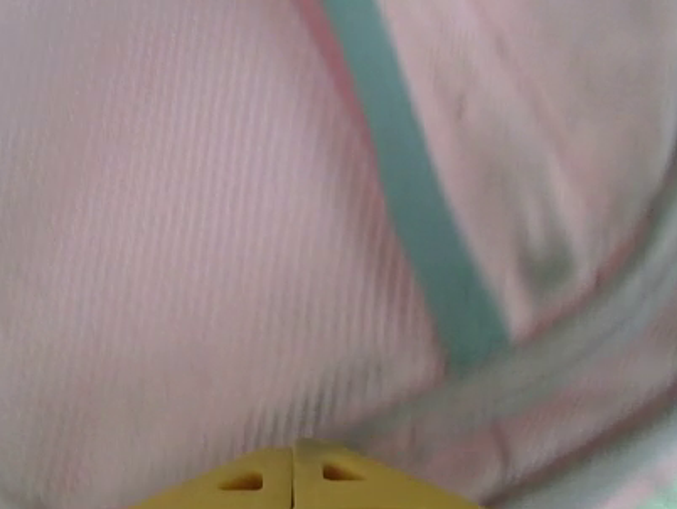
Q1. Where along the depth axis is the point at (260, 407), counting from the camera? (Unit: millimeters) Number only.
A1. 104

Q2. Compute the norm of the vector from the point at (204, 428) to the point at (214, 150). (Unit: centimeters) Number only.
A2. 4.5

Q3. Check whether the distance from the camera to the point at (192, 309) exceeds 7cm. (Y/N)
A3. Y

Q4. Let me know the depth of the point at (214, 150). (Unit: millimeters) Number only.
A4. 106

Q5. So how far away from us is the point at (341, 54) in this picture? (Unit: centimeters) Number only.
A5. 10.7

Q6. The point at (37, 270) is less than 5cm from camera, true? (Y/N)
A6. N

